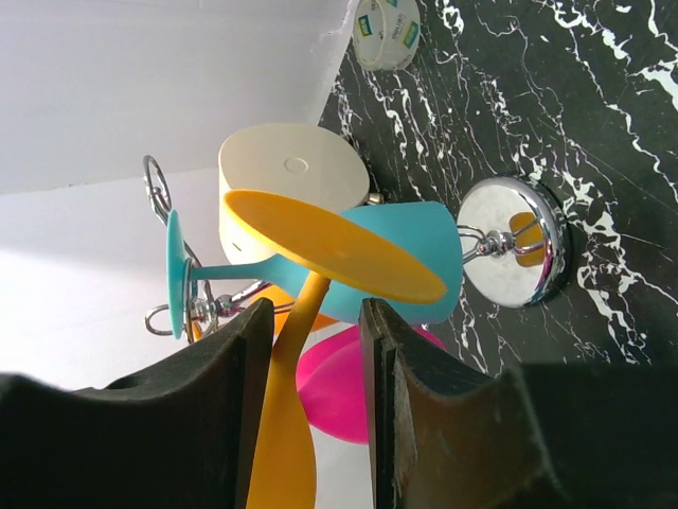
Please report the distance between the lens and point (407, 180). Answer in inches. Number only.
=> 24.2
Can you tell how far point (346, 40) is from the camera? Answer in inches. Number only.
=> 27.8
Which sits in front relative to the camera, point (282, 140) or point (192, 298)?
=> point (192, 298)
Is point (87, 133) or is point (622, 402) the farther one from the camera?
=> point (87, 133)
